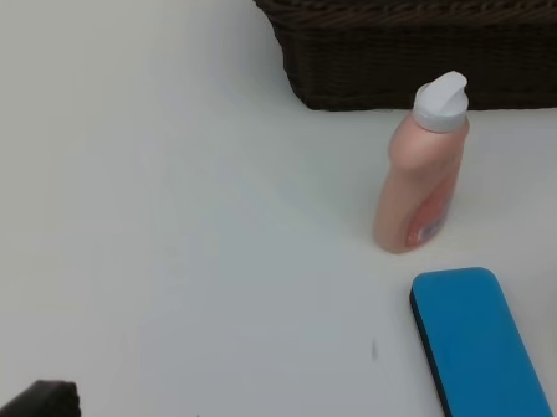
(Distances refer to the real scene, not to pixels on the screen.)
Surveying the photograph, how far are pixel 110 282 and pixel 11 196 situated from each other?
9.4cm

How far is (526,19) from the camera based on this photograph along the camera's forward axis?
46.9 centimetres

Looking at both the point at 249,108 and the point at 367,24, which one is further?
the point at 249,108

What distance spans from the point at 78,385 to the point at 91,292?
0.059 m

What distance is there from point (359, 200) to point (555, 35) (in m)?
0.165

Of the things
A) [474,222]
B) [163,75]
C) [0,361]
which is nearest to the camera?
[0,361]

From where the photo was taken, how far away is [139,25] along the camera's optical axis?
0.606m

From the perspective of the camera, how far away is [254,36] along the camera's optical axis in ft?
1.990

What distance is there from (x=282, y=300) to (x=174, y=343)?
6.8 cm

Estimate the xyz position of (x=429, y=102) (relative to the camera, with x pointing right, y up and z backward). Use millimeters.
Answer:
(80, 56, -397)

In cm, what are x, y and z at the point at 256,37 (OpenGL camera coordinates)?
(-1.7, 13.6, -60.6)

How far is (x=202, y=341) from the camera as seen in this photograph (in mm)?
426

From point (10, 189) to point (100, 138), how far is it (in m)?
0.069

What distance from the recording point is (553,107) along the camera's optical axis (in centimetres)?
56.7

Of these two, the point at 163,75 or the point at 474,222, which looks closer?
the point at 474,222

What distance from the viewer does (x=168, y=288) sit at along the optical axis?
1.471 ft

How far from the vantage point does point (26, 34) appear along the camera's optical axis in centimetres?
59.0

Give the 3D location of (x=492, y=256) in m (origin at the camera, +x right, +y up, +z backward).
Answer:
(0.137, -0.030, -0.476)

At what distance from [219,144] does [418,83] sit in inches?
5.76

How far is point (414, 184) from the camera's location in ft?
1.377

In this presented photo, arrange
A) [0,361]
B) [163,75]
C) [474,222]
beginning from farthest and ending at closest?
[163,75] → [474,222] → [0,361]

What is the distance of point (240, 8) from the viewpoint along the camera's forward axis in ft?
2.062

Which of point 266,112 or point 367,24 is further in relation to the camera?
point 266,112
